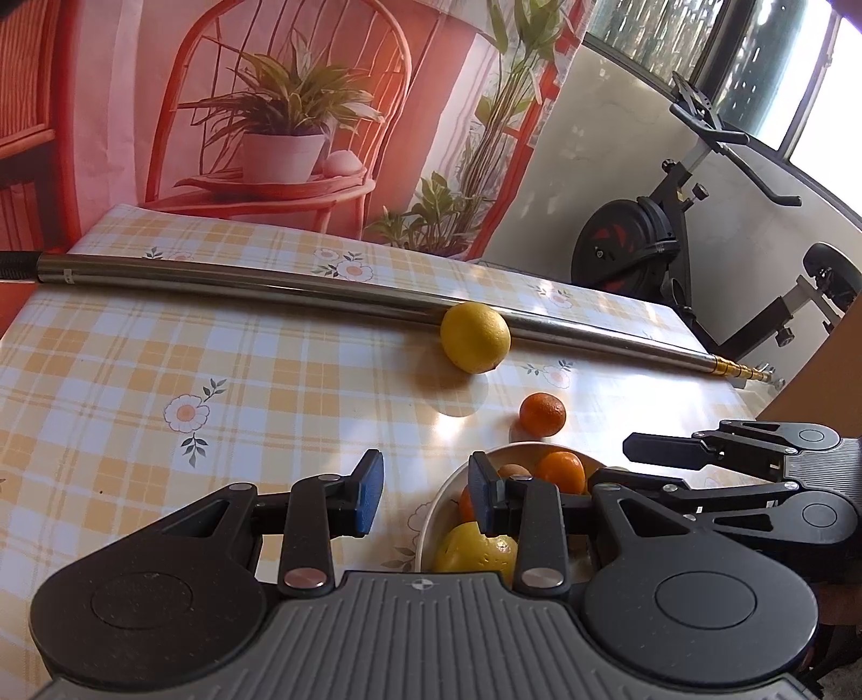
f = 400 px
[request] What 3D move in camera directions (left/right, up/down, forward/back) takes the big yellow lemon located at column 474, row 334 to the position of the exercise bike located at column 633, row 246?
[reply] right: 26.2 in; up: 14.7 in; forward: 34.2 in
[request] How do I get the long steel tube located at column 103, row 271 to the location of the exercise bike located at column 633, row 246? Answer in camera directions: left/right, up/down, forward/back.
[reply] right: 38.8 in; up: 12.4 in; forward: 36.2 in
[request] At a 5.5 in opening, is the big yellow lemon too wide for the gripper fingers? Write 1 for yes and 0 for no.
[reply] 0
